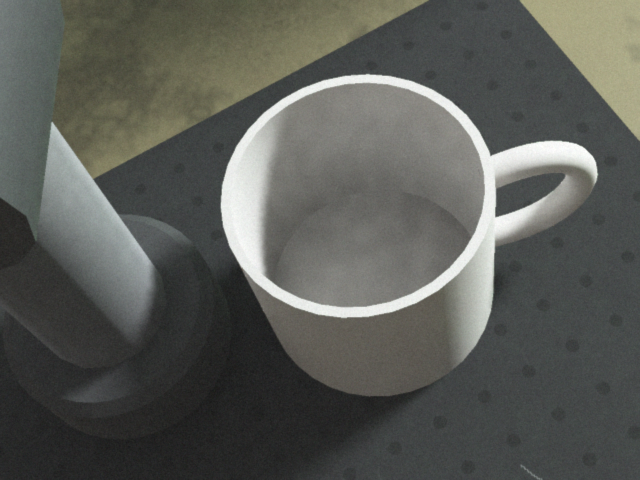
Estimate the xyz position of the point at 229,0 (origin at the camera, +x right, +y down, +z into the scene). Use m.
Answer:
(-0.040, -0.105, 0.440)

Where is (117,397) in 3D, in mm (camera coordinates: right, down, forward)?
(-66, 51, 327)

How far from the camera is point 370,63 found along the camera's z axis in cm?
41.3

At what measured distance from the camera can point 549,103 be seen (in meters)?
0.393

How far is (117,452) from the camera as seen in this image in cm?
35.6

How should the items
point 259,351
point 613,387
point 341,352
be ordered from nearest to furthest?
point 341,352
point 613,387
point 259,351

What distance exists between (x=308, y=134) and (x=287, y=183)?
0.074 ft

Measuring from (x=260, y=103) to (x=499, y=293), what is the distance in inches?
5.02

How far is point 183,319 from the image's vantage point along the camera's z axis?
0.336 meters

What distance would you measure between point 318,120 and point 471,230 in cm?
7.2

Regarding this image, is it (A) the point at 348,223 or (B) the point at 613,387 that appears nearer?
(B) the point at 613,387

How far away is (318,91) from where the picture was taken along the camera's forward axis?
0.320m

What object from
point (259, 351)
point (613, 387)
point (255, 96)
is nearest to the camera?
point (613, 387)

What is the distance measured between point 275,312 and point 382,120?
3.03 inches

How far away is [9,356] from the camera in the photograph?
342mm

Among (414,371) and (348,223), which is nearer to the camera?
(414,371)

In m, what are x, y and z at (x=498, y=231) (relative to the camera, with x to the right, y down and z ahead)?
(0.062, -0.003, 0.347)

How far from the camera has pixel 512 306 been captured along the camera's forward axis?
358mm

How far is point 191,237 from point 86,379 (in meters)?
0.080

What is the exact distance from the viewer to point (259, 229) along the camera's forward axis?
345 mm

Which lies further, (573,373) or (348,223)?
(348,223)

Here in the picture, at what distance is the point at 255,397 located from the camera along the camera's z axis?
1.172 feet

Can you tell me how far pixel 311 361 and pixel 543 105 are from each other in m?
0.142
